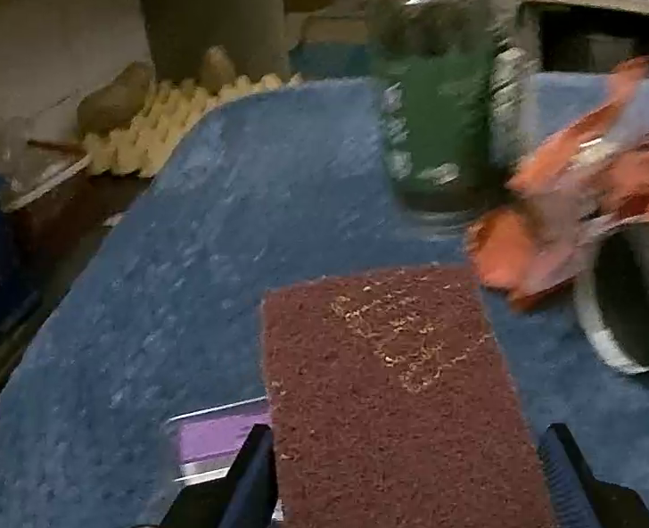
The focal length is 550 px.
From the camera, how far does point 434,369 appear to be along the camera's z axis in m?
0.122

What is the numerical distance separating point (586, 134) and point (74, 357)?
24.3 cm

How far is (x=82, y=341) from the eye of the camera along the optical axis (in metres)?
0.260

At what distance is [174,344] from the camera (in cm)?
24.6

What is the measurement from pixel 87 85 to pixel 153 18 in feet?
0.579

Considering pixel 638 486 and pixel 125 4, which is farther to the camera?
pixel 125 4

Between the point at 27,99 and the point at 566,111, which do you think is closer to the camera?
the point at 566,111

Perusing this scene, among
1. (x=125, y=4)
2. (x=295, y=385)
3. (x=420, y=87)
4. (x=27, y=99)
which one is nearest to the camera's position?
(x=295, y=385)

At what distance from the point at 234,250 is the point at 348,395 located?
0.194 metres

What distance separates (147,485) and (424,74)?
20.5 cm

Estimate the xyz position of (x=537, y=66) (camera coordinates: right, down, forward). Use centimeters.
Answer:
(33.4, -32.7, 80.8)

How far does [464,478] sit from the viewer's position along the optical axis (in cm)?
10.3

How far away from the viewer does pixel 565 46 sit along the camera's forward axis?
837 millimetres

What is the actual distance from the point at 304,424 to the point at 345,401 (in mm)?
11

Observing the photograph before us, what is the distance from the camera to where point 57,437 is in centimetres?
20.8

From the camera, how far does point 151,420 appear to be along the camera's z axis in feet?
0.687

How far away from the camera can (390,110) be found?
0.839 feet

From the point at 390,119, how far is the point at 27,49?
64.9 cm

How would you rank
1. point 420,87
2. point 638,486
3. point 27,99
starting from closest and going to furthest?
point 638,486 < point 420,87 < point 27,99

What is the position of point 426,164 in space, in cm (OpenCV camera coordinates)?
(4.9, -4.9, 26.6)

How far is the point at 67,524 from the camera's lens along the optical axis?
17.2cm

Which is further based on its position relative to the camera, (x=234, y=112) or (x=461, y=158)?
(x=234, y=112)

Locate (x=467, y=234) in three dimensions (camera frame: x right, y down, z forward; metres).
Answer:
(0.074, -0.016, 0.281)
